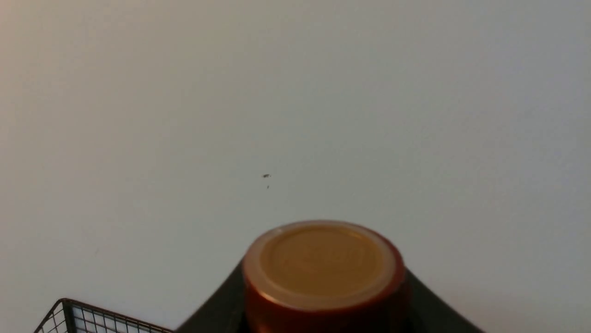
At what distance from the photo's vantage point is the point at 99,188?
33.0cm

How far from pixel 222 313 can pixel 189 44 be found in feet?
0.689

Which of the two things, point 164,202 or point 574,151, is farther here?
point 164,202

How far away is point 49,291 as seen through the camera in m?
0.412

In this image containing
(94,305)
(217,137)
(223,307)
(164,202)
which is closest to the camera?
(223,307)

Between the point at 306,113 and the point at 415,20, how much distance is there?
0.076 meters

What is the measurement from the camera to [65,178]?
33.8 cm

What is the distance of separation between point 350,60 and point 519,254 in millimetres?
138

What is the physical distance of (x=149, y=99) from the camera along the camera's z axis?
11.07 inches

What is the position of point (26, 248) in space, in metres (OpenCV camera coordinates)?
(-0.264, 0.071, 0.399)

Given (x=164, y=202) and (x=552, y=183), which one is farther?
(x=164, y=202)

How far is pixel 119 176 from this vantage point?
0.316m

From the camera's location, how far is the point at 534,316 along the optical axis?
234mm

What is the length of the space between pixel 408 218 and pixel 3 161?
0.338 meters

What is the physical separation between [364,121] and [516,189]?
0.086 metres

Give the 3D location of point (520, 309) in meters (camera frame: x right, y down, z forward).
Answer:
(0.121, 0.076, 0.236)

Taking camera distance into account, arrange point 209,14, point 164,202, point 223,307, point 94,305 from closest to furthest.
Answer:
point 223,307, point 209,14, point 164,202, point 94,305

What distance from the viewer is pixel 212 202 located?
293 mm

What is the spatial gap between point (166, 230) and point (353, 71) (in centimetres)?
18.9

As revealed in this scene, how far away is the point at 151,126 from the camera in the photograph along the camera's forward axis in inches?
11.35

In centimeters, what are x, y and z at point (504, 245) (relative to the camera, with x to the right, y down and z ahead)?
(10.8, 3.9, 22.6)

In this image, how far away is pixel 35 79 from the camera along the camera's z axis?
1.015 ft

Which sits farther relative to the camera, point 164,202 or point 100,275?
point 100,275
